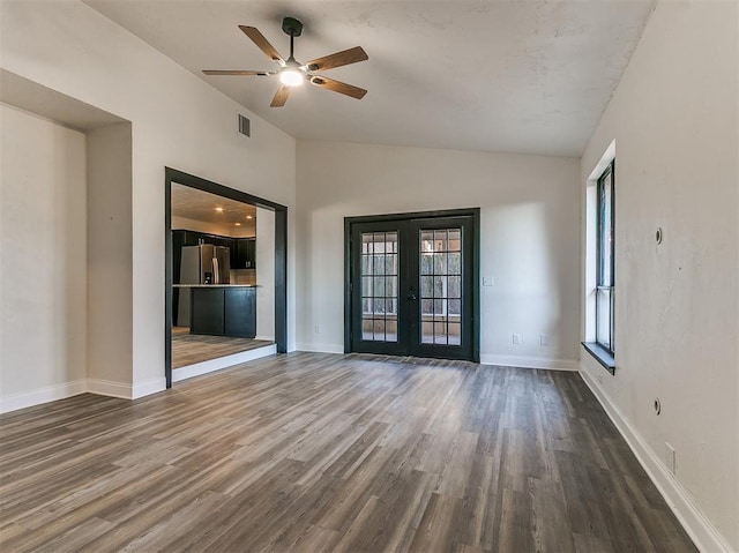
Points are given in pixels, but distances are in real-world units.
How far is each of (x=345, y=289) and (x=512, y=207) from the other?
8.89ft

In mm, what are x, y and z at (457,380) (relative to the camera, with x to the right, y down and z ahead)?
(1010, 1189, 4449)

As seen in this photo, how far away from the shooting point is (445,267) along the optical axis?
5.60 meters

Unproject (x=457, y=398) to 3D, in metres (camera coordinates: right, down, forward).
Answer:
(0.85, 1.18, 3.76)

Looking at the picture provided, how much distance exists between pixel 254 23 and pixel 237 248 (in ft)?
27.4

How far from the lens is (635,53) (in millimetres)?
2596

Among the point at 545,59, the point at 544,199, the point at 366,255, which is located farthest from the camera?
the point at 366,255

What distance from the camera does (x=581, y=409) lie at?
346 centimetres

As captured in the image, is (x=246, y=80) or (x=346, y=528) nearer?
(x=346, y=528)

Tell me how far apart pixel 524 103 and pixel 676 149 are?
1858 mm

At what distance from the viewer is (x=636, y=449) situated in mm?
2516

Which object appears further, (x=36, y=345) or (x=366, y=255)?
(x=366, y=255)

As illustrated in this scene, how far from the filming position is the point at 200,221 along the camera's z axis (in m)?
10.1

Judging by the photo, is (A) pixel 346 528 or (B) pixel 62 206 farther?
(B) pixel 62 206

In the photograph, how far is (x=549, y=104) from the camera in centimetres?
354

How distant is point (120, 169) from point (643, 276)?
4497 millimetres

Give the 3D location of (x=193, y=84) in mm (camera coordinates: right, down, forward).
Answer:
(-1993, -2169, 4402)

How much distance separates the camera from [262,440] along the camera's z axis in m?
2.77

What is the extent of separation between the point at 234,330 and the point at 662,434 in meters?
6.81

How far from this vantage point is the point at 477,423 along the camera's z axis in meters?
3.11

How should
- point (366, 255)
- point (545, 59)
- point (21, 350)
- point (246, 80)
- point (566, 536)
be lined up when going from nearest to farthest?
point (566, 536) < point (545, 59) < point (21, 350) < point (246, 80) < point (366, 255)

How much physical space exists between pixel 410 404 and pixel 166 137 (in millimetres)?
3687

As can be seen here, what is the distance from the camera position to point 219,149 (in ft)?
15.9
